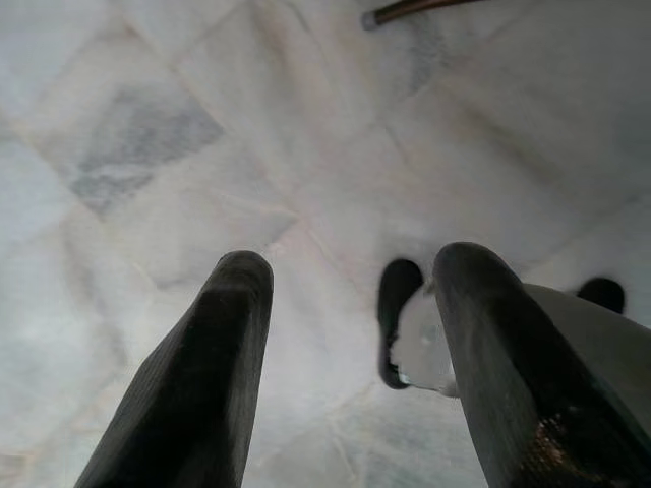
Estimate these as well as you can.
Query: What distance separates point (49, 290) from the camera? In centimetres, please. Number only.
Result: 65.8
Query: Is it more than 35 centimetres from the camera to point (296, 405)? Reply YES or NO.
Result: YES
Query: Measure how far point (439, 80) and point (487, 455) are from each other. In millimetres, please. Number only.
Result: 629
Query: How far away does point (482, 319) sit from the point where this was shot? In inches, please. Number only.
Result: 2.9
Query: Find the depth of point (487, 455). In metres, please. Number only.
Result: 0.074
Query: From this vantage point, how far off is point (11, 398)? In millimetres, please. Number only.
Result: 666
